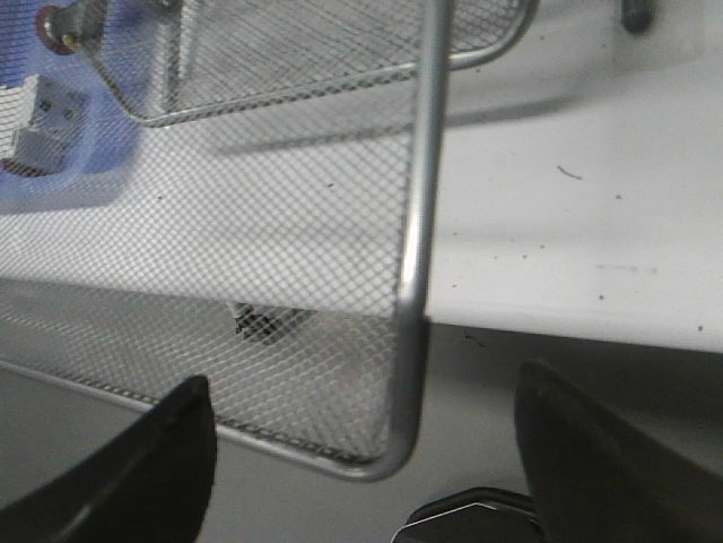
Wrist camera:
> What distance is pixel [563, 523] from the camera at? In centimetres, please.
6.2
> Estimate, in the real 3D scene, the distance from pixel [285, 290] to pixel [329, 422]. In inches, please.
5.5
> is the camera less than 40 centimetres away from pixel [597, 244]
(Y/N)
Y.
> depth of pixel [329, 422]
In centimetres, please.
16.0
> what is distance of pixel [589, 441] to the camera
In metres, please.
0.079
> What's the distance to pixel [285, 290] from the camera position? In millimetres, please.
292
